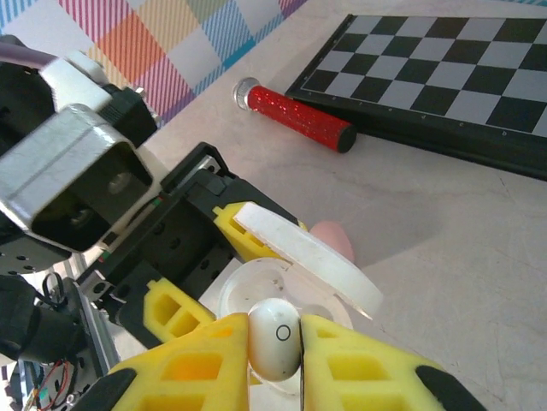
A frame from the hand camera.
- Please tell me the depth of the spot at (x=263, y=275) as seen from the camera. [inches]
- 5.4 inches.
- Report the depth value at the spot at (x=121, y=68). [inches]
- 23.9 inches.
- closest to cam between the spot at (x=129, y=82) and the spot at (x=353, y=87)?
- The spot at (x=353, y=87).
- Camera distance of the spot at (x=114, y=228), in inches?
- 6.2 inches.
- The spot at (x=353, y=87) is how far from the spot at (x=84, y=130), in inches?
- 15.4 inches.
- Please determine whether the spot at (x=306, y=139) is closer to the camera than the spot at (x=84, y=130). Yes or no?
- No.
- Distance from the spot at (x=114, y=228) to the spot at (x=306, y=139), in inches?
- 14.2 inches.
